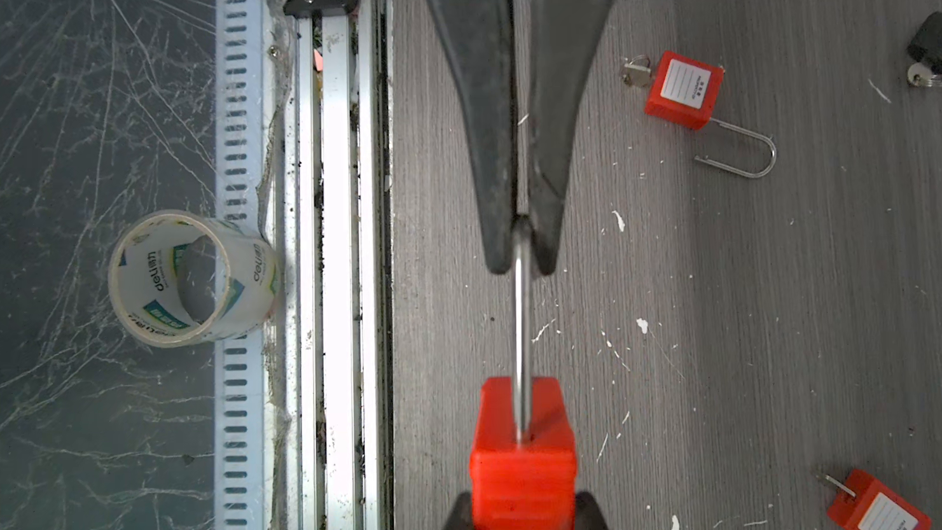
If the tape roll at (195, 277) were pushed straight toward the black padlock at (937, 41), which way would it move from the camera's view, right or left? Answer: right
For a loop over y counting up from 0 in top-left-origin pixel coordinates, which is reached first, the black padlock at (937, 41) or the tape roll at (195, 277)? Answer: the black padlock
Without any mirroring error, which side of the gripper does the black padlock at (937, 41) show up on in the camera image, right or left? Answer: right
